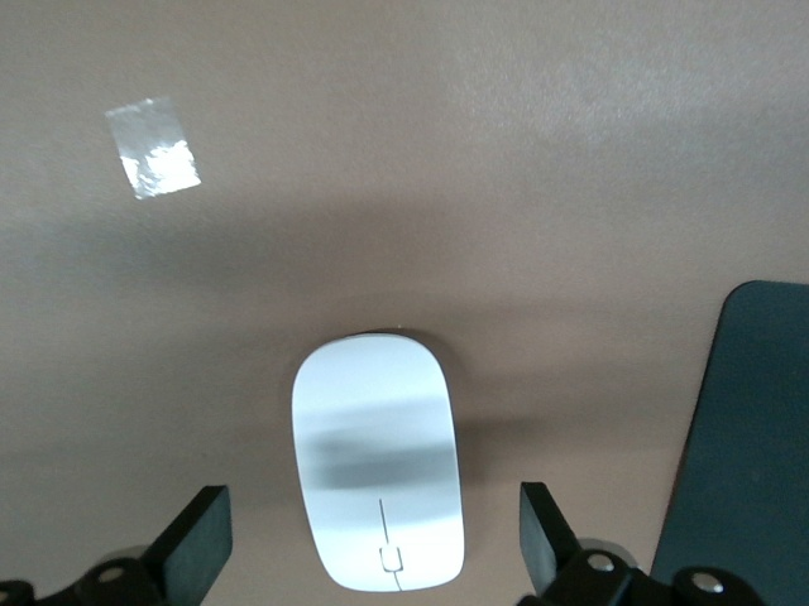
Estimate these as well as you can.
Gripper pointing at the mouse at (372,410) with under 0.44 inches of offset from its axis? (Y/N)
N

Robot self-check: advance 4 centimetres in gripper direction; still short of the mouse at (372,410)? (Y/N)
N

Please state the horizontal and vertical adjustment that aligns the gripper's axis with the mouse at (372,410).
left by 0.1 inches, up by 0.9 inches

